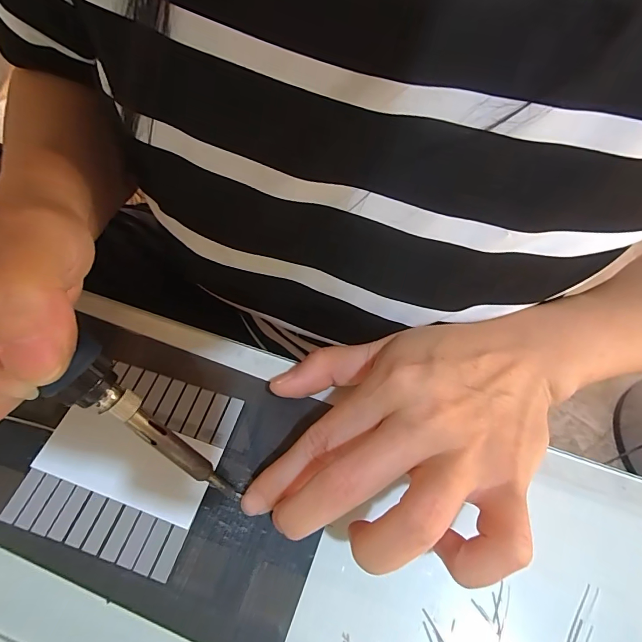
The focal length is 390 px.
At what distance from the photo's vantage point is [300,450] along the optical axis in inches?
6.55

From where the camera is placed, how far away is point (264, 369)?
20.9 centimetres

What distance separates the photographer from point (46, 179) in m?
0.190

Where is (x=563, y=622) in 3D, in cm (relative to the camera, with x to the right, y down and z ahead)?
(9.9, 12.3, 15.5)

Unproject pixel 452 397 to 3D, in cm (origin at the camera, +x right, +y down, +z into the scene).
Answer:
(5.4, 3.1, 15.8)

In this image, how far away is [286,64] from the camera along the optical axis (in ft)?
0.547

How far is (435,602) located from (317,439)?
83 millimetres

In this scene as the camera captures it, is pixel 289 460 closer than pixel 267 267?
Yes

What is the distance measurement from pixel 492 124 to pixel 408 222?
5.0 centimetres

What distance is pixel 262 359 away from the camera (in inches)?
8.35

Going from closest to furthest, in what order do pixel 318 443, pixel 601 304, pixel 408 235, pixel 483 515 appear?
pixel 483 515 < pixel 318 443 < pixel 408 235 < pixel 601 304

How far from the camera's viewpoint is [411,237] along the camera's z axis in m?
0.186

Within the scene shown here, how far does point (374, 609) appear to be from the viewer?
0.524ft

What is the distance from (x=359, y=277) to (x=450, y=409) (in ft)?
0.275

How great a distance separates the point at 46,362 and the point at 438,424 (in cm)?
13.2

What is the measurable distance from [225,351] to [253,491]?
7.5 cm

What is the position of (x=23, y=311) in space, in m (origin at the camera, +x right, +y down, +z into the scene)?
(-0.083, -0.003, 0.113)

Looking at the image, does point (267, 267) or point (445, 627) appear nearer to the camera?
point (445, 627)

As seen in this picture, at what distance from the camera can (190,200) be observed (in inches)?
8.60

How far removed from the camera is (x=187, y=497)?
0.582ft

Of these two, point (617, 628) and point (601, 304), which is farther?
point (601, 304)

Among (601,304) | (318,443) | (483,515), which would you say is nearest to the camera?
(483,515)

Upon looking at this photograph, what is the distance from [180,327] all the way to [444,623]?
0.181m
